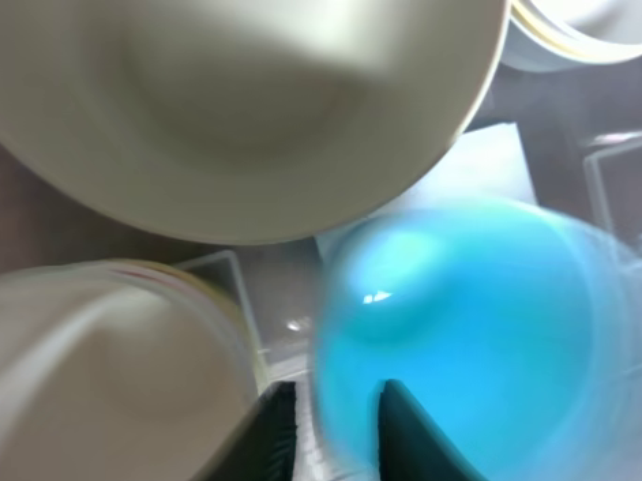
**Relative to the gripper's current aim, how far over and up or down is the bowl seen at (233, 120)?**
4 cm left, 4 cm up

**how far ahead along the gripper direction is the bowl seen at (233, 120)**
12 cm

